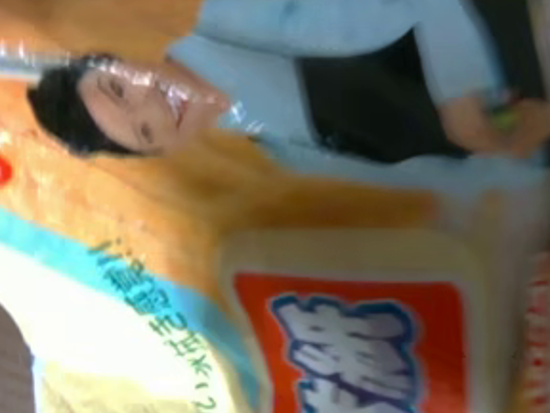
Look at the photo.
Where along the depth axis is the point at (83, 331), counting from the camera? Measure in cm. 14.4
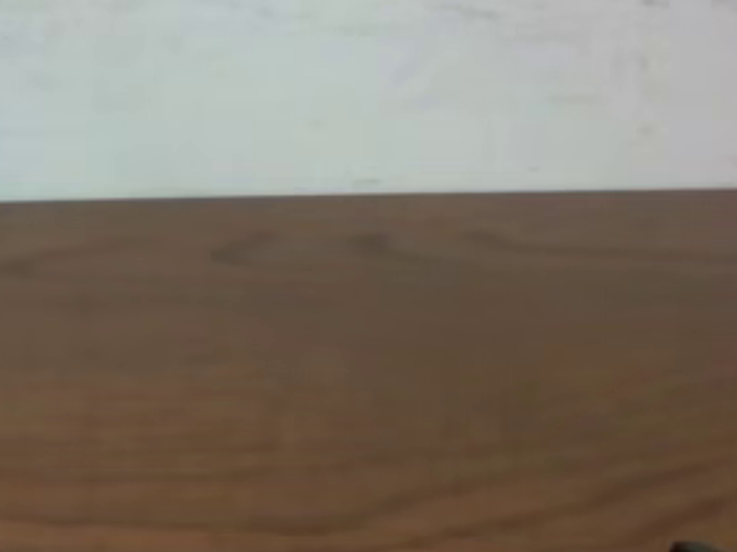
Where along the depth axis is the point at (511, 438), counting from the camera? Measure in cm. 38.8
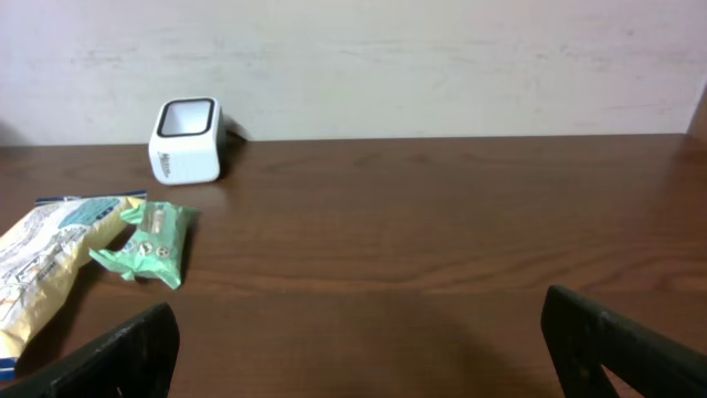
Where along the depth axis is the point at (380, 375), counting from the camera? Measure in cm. 25.1
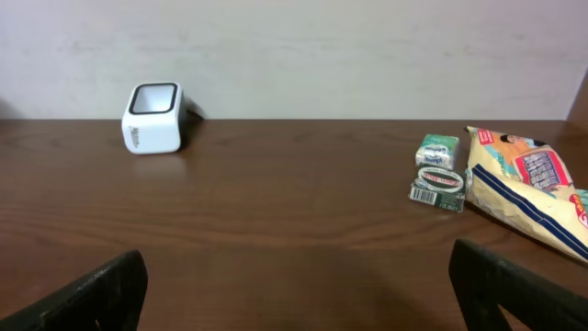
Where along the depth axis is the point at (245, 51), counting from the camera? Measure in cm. 54.1
